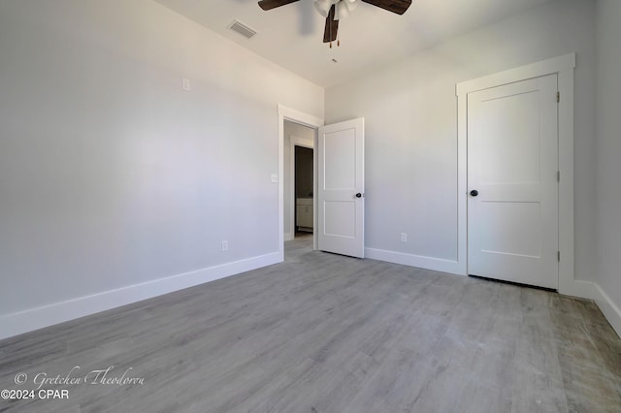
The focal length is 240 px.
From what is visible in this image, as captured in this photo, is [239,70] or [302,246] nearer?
[239,70]

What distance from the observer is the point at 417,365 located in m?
1.32

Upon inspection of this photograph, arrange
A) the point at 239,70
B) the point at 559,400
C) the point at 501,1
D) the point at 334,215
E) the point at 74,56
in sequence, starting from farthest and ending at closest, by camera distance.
the point at 334,215
the point at 239,70
the point at 501,1
the point at 74,56
the point at 559,400

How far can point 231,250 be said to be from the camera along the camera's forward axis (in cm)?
289

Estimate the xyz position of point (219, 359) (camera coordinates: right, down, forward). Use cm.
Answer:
(-52, 87, 138)

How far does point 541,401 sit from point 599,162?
209 centimetres

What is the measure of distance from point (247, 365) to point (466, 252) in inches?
102

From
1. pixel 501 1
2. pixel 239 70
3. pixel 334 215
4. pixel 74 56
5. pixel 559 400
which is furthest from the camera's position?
pixel 334 215

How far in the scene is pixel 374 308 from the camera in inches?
78.1

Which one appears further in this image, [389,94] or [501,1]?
[389,94]

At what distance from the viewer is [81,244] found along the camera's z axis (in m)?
1.90

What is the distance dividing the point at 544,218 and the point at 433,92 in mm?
1825

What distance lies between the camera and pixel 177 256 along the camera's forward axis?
244cm

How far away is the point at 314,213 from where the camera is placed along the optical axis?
4215 mm

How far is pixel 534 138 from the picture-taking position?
93.2 inches

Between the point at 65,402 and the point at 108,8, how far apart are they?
9.02 feet

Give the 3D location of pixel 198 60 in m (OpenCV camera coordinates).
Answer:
(-1.20, -1.56, 2.57)

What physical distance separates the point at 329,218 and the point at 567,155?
2789 millimetres

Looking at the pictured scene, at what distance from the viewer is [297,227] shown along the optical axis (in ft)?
22.4

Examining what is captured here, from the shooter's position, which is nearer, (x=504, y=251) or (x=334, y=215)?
(x=504, y=251)

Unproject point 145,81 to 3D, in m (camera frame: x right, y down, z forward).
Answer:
(-1.52, -1.14, 2.21)

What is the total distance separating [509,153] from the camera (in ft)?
8.20

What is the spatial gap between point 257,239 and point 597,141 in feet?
11.4
